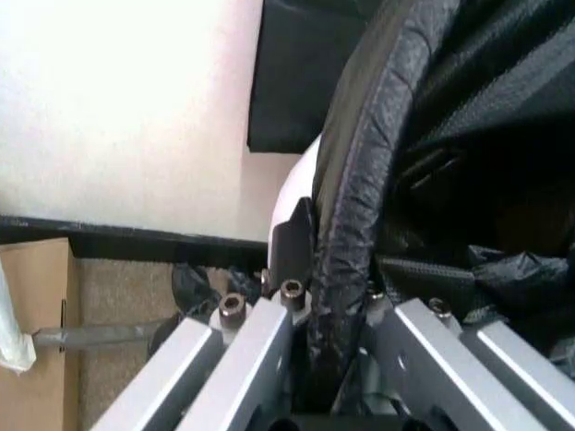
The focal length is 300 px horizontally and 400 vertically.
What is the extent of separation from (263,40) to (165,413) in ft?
0.853

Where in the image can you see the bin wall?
(297,182)

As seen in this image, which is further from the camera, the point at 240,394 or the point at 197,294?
the point at 197,294

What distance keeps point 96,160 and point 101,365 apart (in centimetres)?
19.0

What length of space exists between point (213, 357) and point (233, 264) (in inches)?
16.28

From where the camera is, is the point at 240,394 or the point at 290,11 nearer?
the point at 240,394

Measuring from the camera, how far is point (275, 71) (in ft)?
0.941

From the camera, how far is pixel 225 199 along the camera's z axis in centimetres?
42.0

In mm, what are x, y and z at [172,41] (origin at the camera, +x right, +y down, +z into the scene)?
(-110, -125, 286)

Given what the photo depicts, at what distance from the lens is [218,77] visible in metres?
0.314

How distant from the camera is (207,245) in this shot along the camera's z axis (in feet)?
1.504

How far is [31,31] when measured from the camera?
0.265 m

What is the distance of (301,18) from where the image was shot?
0.266 metres

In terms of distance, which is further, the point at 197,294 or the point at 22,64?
the point at 197,294

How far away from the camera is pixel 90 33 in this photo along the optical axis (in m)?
0.273

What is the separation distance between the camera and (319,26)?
27.0 centimetres

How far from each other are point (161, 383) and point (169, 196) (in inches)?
14.30

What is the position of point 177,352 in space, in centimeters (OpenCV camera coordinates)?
(-2.7, 2.5, 7.3)
